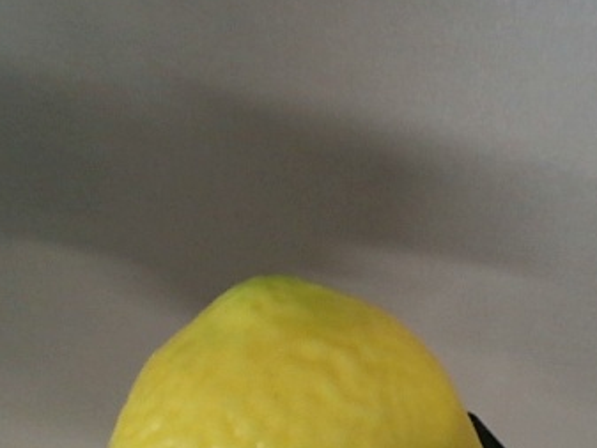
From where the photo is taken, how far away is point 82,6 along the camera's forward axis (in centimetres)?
19.1

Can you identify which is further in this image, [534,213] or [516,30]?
[534,213]

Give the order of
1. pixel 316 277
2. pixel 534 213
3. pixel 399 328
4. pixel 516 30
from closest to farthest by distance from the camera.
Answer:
pixel 399 328, pixel 516 30, pixel 534 213, pixel 316 277

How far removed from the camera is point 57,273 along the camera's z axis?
232 millimetres

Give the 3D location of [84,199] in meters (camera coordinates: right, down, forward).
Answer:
(-0.065, -0.008, 0.219)

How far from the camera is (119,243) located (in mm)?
224

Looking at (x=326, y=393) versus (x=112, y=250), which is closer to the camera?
(x=326, y=393)

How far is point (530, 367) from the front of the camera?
0.740ft

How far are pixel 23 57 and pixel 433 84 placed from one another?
0.381 feet

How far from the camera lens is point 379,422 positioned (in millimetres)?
100

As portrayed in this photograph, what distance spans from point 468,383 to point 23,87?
0.168 m

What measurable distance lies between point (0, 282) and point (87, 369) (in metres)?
0.041

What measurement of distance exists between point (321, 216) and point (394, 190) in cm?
2.4

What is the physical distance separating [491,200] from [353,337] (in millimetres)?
106

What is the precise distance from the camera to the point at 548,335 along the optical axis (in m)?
0.219

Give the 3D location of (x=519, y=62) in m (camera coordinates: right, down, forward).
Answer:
(0.061, -0.044, 0.181)

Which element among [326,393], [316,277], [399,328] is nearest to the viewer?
[326,393]

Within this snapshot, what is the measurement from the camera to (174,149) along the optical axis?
0.680ft

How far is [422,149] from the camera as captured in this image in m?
0.196

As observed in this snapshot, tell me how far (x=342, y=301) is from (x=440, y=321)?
0.364 feet

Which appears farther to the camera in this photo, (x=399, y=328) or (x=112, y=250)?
(x=112, y=250)

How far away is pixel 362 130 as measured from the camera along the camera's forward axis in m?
0.196

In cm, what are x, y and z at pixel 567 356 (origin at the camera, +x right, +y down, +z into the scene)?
(8.9, 4.4, 22.2)
